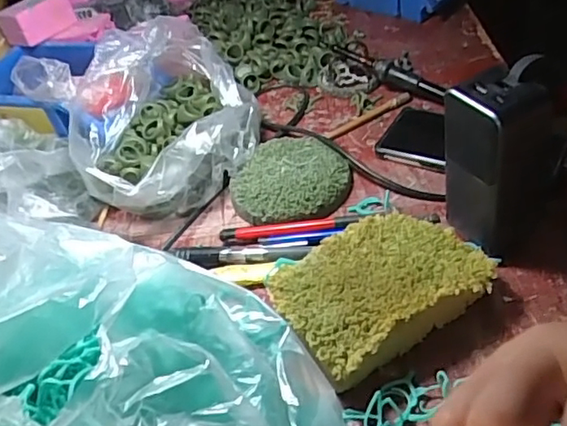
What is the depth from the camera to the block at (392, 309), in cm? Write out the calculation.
Opposite edges: (314, 360), (482, 250)
Physical span parallel to the image plane ≈ 13.8 cm
Span in pixels = √((482 − 314)² + (360 − 250)²) = 201 px
Focal length ≈ 560 px
Distance = focal length × physical span ÷ span in pixels = 560 × 13.8 ÷ 201 = 38.4 cm
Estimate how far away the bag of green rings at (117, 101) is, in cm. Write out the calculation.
Opposite edges: (102, 39), (210, 198)
Physical span parallel to the image plane ≈ 18.3 cm
Span in pixels = √((210 − 102)² + (198 − 39)²) = 192 px
Distance = focal length × physical span ÷ span in pixels = 560 × 18.3 ÷ 192 = 53.4 cm
